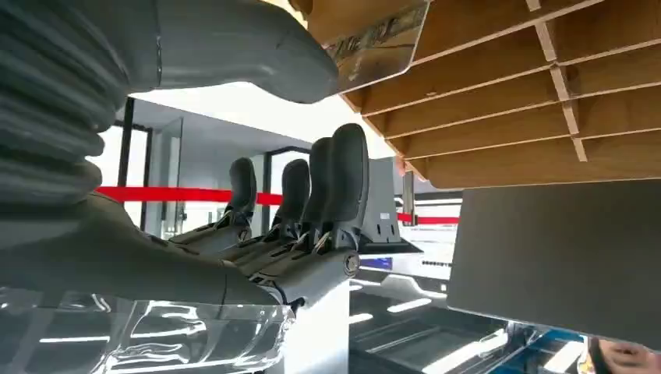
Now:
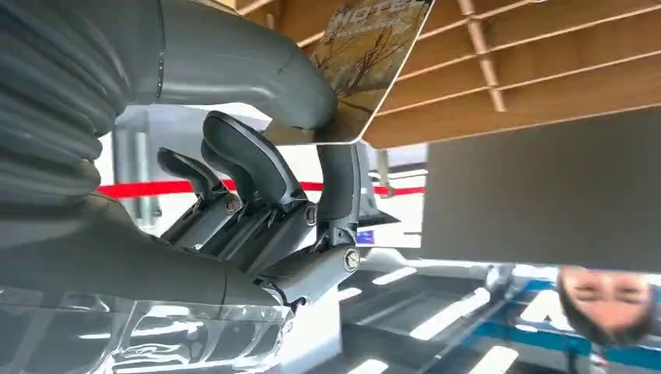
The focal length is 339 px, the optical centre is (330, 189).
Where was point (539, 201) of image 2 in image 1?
[590, 258]
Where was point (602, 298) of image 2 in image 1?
[643, 364]
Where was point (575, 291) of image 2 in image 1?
[612, 353]
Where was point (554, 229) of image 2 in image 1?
[608, 293]
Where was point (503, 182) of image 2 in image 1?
[548, 232]
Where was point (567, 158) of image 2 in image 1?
[627, 213]
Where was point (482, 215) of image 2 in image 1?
[522, 265]
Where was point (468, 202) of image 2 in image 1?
[507, 250]
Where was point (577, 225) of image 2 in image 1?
[638, 293]
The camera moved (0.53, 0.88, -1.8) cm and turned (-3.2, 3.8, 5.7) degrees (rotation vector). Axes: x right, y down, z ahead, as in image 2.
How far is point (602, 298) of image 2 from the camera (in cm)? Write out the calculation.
Same point in image 1: (643, 364)
Lens distortion: small
Without the rotation = (643, 364) rotated by (3.2, -3.8, -5.7) degrees = (611, 304)
Shift in x = 611 − 602 = 9 px, too small to triangulate
Estimated depth ≈ 68.2 cm
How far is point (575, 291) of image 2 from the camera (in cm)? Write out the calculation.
Same point in image 1: (612, 353)
Lens distortion: small
Without the rotation = (612, 353) rotated by (3.2, -3.8, -5.7) degrees = (583, 297)
Shift in x = 583 − 575 = 8 px, too small to triangulate
Estimated depth ≈ 71.2 cm
